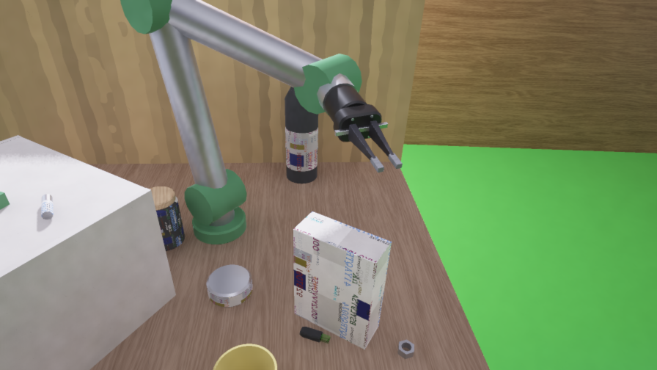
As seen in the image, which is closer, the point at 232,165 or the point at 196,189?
the point at 196,189

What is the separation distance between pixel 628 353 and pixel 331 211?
148.6cm

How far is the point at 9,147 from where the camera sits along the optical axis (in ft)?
2.499

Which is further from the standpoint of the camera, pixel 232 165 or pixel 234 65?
pixel 232 165

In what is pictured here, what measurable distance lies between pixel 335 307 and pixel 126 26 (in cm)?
84.0

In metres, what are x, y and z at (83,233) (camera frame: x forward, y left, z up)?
(0.575, 0.344, -0.069)

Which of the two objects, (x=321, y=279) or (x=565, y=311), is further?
(x=565, y=311)

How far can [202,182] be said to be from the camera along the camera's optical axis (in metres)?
0.863

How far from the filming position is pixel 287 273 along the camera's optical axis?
850 mm

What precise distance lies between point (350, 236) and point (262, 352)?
21.2 centimetres

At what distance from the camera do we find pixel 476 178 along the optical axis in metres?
2.770

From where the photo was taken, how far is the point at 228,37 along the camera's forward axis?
0.731 m

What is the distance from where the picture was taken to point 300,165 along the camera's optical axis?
1.112m

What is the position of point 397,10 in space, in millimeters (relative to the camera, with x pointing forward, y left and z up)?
(1030, -173, 439)

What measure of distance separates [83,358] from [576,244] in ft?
7.711

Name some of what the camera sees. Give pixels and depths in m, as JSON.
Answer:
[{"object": "plug", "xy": [314, 335], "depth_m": 0.710}, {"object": "can", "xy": [229, 285], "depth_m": 0.769}, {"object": "bottle", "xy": [300, 141], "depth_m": 1.072}, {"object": "nut", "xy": [406, 345], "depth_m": 0.707}]

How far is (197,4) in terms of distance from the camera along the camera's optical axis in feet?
2.384

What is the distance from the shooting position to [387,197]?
1099mm
